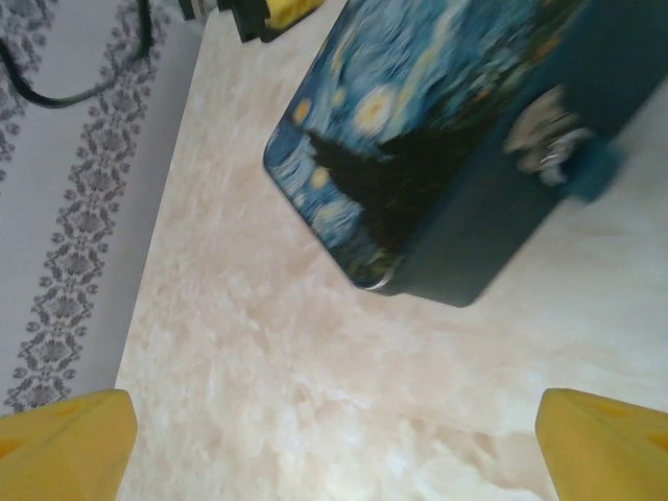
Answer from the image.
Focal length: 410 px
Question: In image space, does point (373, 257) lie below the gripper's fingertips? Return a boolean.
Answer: False.

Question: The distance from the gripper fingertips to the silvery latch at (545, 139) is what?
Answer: I'd put it at 12.3 cm.

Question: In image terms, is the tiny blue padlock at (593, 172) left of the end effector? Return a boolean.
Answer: False

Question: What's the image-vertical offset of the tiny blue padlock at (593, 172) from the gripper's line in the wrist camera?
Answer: I'd say 3.3 cm up.

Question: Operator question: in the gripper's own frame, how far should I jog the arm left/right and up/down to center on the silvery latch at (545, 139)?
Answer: Go 7.7 cm right and 4.6 cm up.

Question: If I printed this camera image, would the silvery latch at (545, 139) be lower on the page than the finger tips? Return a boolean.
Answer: False.

